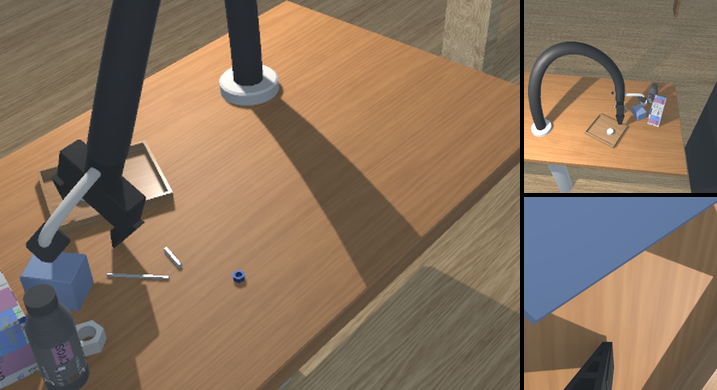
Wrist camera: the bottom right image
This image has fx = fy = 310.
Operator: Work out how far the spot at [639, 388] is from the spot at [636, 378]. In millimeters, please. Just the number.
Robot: 8
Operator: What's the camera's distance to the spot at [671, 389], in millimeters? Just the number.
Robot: 158
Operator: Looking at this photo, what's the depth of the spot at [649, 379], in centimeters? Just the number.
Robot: 15.0
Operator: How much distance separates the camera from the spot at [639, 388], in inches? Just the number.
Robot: 6.0
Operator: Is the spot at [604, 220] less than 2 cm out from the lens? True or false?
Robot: False.
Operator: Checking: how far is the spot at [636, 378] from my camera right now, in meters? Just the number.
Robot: 0.146
